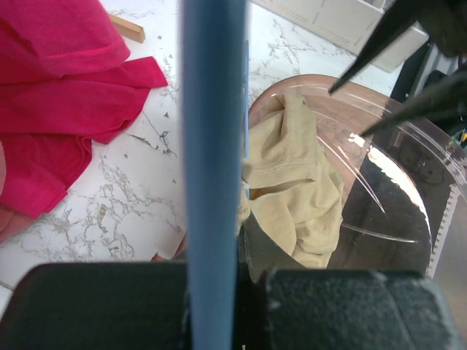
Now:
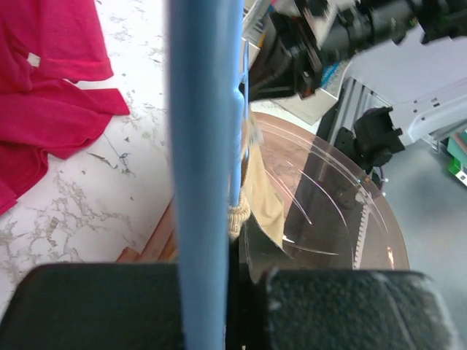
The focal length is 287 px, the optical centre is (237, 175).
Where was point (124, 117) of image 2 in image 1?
[162, 89]
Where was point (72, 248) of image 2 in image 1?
[121, 234]
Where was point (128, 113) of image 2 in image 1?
[165, 84]
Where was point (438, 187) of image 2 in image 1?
out of view
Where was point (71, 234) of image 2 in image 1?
[119, 220]
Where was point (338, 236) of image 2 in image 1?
[414, 218]
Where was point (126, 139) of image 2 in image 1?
[165, 115]
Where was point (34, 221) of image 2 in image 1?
[86, 208]
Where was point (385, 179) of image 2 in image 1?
out of view
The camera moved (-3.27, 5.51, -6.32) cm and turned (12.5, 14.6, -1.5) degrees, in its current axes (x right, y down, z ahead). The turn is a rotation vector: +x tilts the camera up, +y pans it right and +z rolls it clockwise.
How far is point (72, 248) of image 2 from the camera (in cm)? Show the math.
In image 1: (121, 234)
Lens distortion: small
With the camera's turn undone = (121, 234) rotated by (-12.5, -14.6, 1.5) degrees = (6, 315)
Parallax in y = 315 - 248 = 67 px
Pixels from centre = 315 - 175 = 140 px
Depth = (focal length * move down - pixels from centre * move ahead) / parallax = (287 * 5.51 - 140 * (-6.32)) / 67 = (1581.37 - (-884.8)) / 67 = 2466.17 / 67 = 36.8 cm
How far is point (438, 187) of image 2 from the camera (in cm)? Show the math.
In image 1: out of view, so can't triangulate
Estimated depth ≈ 71.6 cm
